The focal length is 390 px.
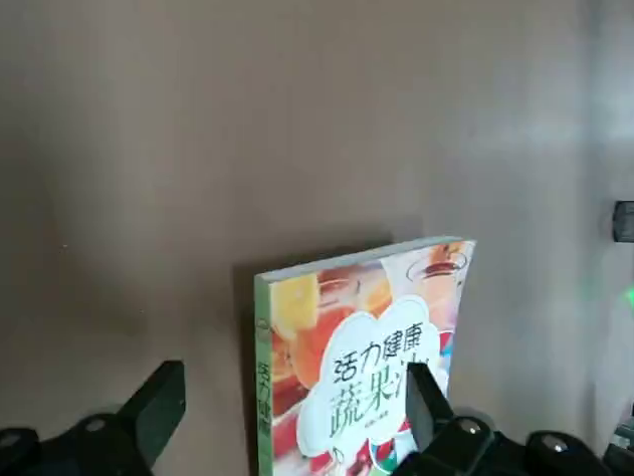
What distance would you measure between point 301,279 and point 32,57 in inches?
5.47

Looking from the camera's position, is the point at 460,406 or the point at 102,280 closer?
the point at 102,280

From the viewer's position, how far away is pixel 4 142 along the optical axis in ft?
0.459

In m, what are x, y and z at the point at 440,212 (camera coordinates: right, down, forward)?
(0.105, -0.022, 0.330)

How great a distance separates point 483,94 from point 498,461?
14.08 inches

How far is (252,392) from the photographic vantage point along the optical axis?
0.214 m

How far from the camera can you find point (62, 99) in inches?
5.96

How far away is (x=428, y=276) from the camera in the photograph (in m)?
0.260

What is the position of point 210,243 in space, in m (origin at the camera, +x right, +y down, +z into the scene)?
(-0.053, 0.003, 0.194)

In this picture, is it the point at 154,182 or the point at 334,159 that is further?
the point at 334,159

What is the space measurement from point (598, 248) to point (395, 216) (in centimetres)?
55.7

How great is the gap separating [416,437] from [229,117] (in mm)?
164

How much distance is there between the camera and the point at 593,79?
0.589 meters

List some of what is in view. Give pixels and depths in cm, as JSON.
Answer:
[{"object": "book", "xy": [359, 349], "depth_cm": 23.1}]

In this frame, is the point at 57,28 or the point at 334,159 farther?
the point at 334,159

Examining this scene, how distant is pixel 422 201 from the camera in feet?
1.023

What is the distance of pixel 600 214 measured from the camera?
650mm

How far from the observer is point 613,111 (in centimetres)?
67.3
